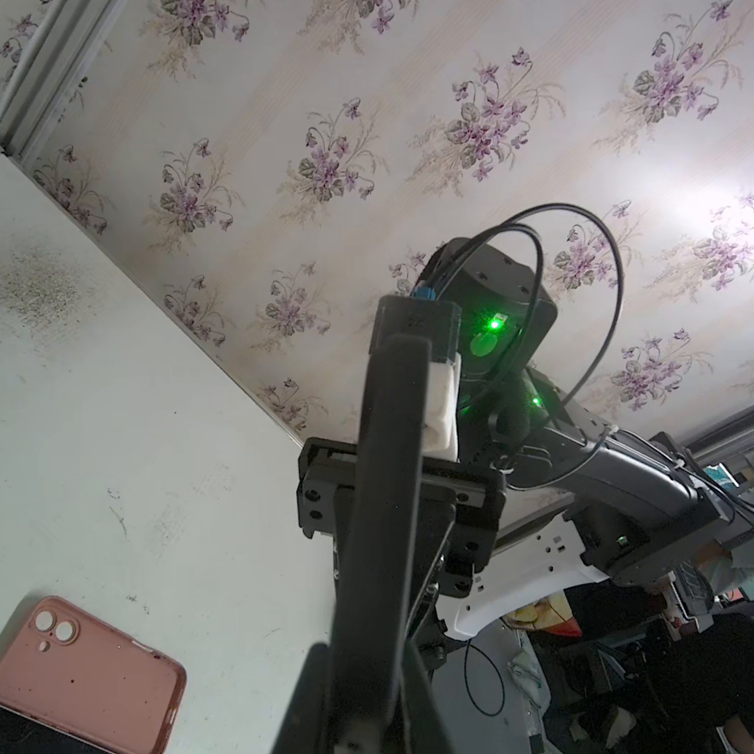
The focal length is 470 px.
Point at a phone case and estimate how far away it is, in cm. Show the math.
Position in the image: (97, 686)
Edge pixels: (12, 642), (176, 714)
Span in pixels = √((176 - 12)² + (714 - 642)²) = 179 px
Physical span ≈ 14.8 cm
Distance from the camera = focal length × physical span / span in pixels = 470 × 14.8 / 179 = 38.9 cm
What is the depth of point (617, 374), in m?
0.78
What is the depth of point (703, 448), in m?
0.80
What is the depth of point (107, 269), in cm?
64.3
